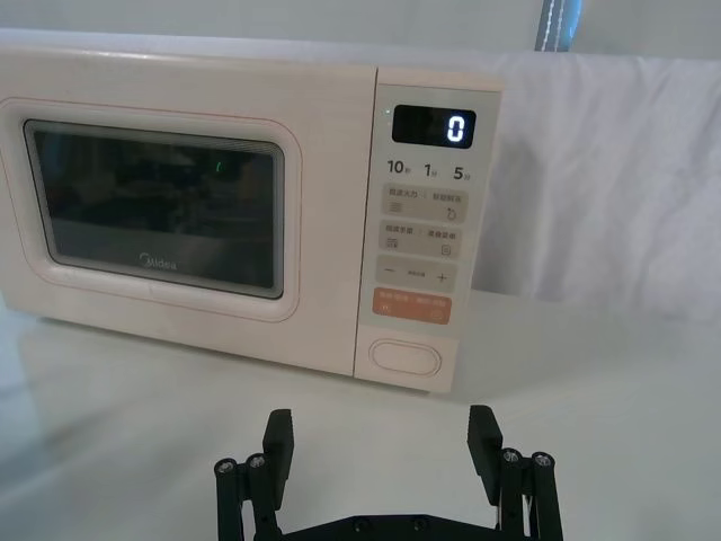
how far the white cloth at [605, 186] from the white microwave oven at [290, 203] About 47.1cm.
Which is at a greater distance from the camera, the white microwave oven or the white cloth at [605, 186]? The white cloth.
